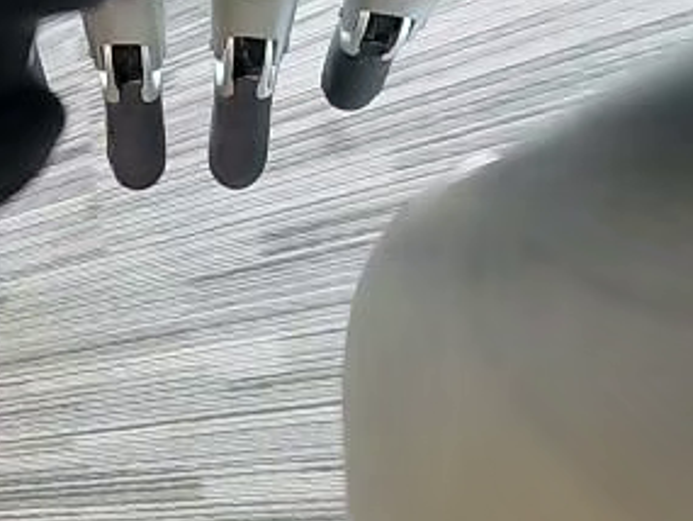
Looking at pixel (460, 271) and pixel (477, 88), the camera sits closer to pixel (460, 271).
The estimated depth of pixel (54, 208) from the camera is 73 cm.
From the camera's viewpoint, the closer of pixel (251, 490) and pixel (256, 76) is pixel (256, 76).
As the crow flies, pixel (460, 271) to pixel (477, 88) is 48 cm.
